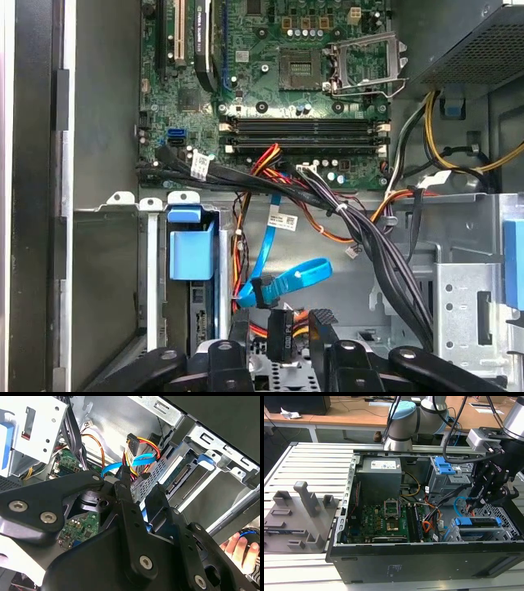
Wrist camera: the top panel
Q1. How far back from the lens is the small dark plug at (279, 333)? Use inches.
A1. Somewhere near 6.1 in.

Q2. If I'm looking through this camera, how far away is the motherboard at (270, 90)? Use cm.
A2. 32.0 cm from the camera.

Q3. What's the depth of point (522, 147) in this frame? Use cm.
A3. I'd say 26.7 cm.

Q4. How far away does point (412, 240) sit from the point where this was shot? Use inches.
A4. Its depth is about 9.5 in.

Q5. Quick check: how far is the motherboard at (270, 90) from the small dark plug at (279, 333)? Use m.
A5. It comes to 0.237 m.

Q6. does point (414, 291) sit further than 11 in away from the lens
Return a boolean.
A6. False

